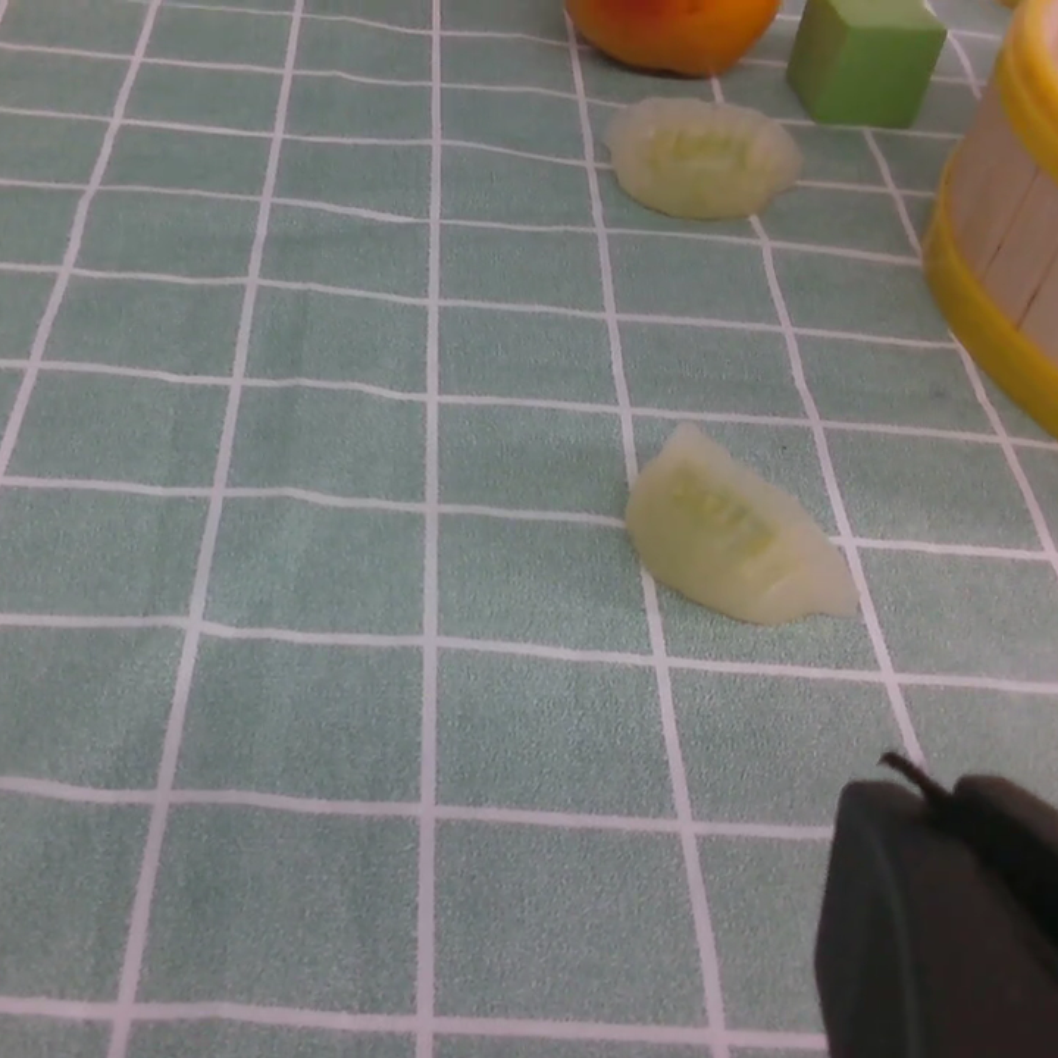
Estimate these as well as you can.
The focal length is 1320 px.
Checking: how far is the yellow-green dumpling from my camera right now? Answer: 293 mm
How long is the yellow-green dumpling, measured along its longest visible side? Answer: 52 mm
